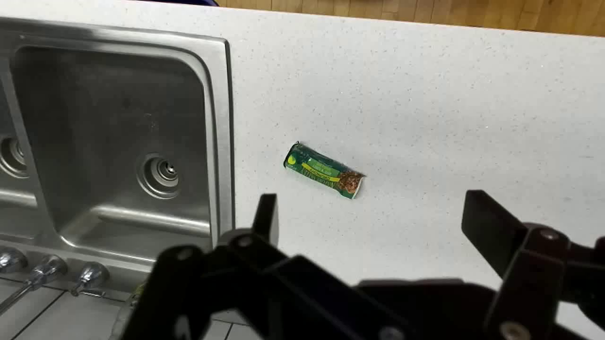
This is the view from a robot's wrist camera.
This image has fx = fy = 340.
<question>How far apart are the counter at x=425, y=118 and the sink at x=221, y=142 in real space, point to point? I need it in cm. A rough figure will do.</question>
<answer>33 cm</answer>
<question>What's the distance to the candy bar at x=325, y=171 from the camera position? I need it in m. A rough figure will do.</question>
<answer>0.55 m</answer>
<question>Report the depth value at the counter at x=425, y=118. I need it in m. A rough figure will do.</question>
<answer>0.52 m</answer>
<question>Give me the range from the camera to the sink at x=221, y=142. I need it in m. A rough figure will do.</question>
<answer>0.58 m</answer>
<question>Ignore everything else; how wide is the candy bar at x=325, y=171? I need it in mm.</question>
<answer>43 mm</answer>
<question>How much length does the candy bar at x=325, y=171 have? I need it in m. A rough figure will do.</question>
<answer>0.13 m</answer>
